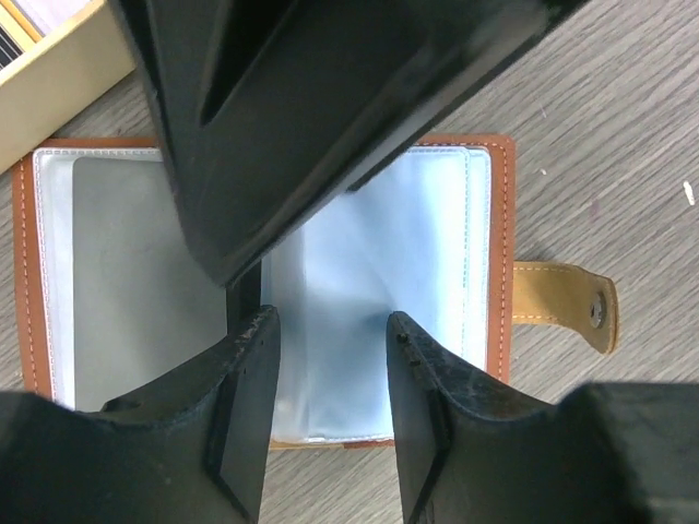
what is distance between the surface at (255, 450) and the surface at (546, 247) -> The surface at (546, 247) lies at a distance from the surface at (255, 450) of about 11.7 centimeters.
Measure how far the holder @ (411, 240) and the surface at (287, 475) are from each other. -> From the holder @ (411, 240) to the surface at (287, 475) it is 9.2 centimeters.
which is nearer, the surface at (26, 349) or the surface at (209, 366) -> Between the surface at (209, 366) and the surface at (26, 349), the nearer to the camera turns out to be the surface at (209, 366).
